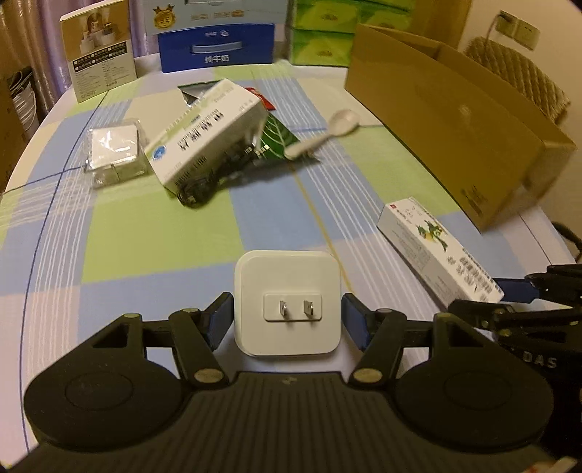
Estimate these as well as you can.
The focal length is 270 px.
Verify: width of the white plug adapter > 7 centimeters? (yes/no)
no
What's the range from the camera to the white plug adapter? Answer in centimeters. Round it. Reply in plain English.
The white plug adapter appears at a camera distance of 13 centimeters.
